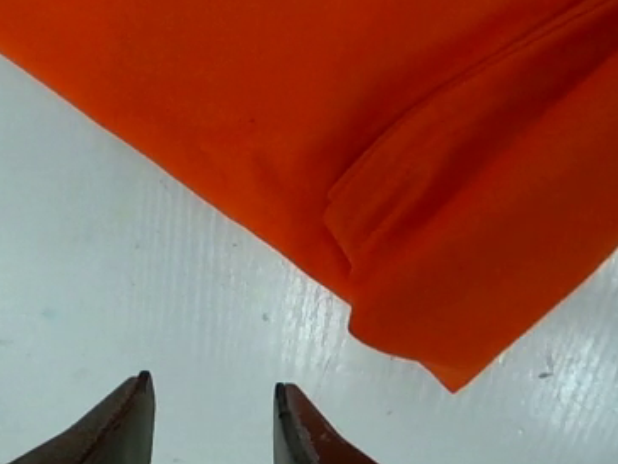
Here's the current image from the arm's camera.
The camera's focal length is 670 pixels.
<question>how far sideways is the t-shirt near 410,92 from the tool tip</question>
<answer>right 5.7 centimetres</answer>
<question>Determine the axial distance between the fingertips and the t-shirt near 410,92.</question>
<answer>10.0 centimetres</answer>
